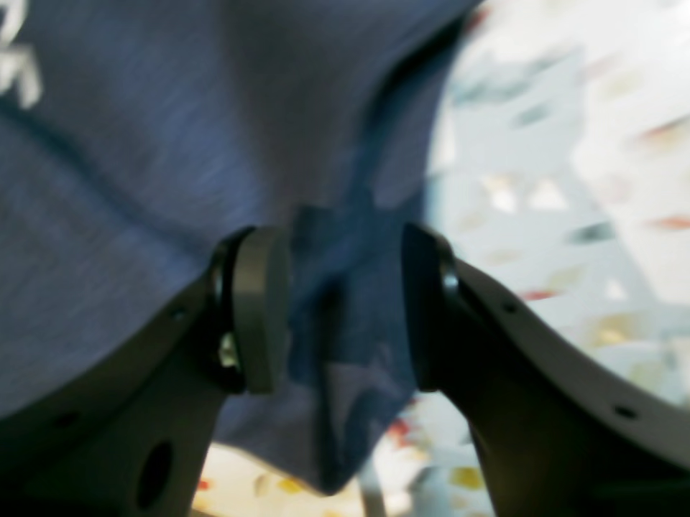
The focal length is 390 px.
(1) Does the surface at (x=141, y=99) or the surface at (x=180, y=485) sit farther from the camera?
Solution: surface at (x=141, y=99)
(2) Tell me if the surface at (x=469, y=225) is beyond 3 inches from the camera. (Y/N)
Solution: Y
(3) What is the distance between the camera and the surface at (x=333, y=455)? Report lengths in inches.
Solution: 7.0
